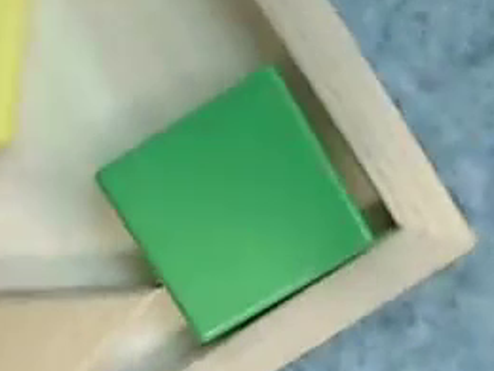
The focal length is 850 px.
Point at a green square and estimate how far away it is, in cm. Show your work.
Pixel: (238, 210)
Edge pixels: (182, 118), (289, 294)
Span in the image = sqrt((289 - 182)^2 + (294 - 118)^2) = 206 px
Real span ≈ 3.5 cm
Depth = focal length * real span / span in the image = 850 * 3.5 / 206 = 14.4 cm
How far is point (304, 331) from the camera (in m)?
0.15
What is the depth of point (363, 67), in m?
0.14
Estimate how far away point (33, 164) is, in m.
0.15
